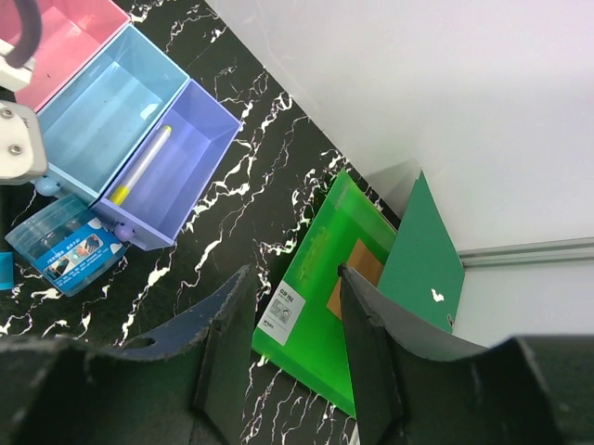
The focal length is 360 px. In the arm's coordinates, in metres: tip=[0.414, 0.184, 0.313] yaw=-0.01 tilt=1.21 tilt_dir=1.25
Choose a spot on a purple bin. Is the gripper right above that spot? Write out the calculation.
Purple bin: pixel (155, 209)
Going straight down, the gripper lands at: (119, 298)
Offset right in the image ≈ 0.027 m
Offset up in the image ≈ 0.100 m
Image right, in the arm's axes = (cos(yaw), sin(yaw)) = (cos(-0.01), sin(-0.01)) = (1.000, -0.010)
Image up, in the arm's axes = (-sin(yaw), cos(yaw)) = (0.010, 1.000)
Move = offset right × image right + offset up × image up = 0.027 × (1.000, -0.010) + 0.100 × (0.010, 1.000) = (0.028, 0.100) m
Goal = tip + move = (0.414, 0.184) + (0.028, 0.100) = (0.442, 0.284) m
Distance to move = √(0.028² + 0.100²) = 0.104 m
Lined up (within 0.02 m)? 0.104 ≥ 0.02, so no
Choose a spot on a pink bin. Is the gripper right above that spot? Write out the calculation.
Pink bin: pixel (79, 27)
Going straight down, the gripper lands at: (119, 298)
Offset right in the image ≈ -0.073 m
Offset up in the image ≈ 0.285 m
Image right, in the arm's axes = (cos(yaw), sin(yaw)) = (cos(-0.01), sin(-0.01)) = (1.000, -0.010)
Image up, in the arm's axes = (-sin(yaw), cos(yaw)) = (0.010, 1.000)
Move = offset right × image right + offset up × image up = -0.073 × (1.000, -0.010) + 0.285 × (0.010, 1.000) = (-0.070, 0.286) m
Goal = tip + move = (0.414, 0.184) + (-0.070, 0.286) = (0.344, 0.470) m
Distance to move = √((-0.070)² + 0.286²) = 0.294 m
Lined up (within 0.02 m)? 0.294 ≥ 0.02, so no
